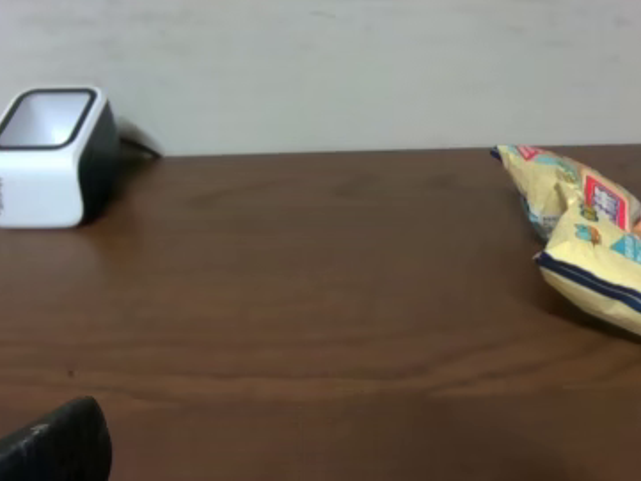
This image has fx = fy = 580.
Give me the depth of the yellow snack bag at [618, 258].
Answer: Roughly 30.4 centimeters
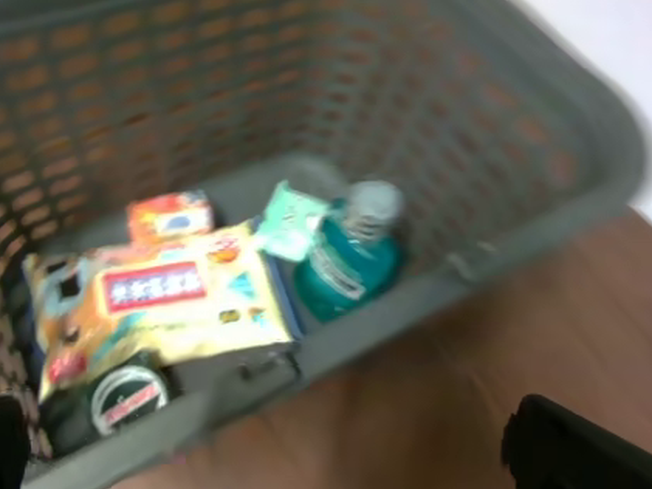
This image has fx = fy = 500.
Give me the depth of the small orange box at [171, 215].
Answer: Roughly 44.8 centimeters
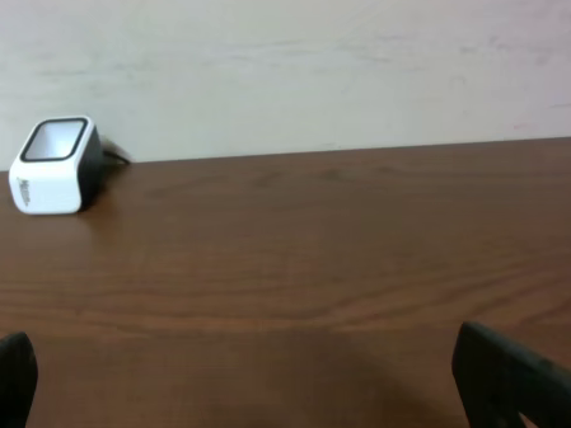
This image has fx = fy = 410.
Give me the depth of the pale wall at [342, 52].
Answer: Roughly 53.6 centimeters
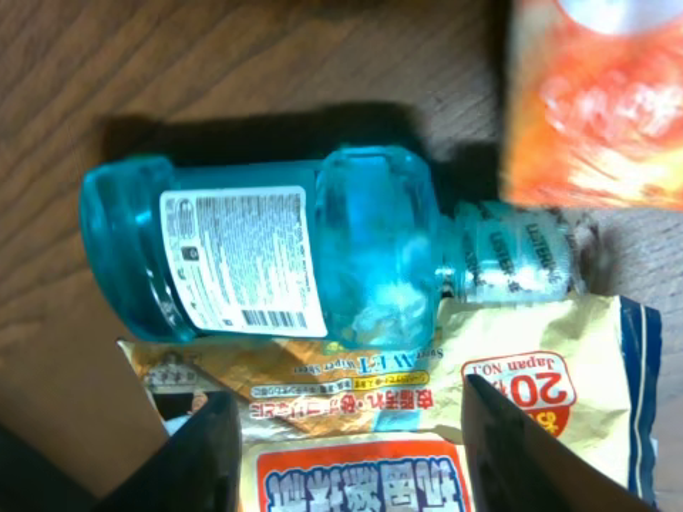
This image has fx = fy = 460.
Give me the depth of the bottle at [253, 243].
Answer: Roughly 14.1 centimeters
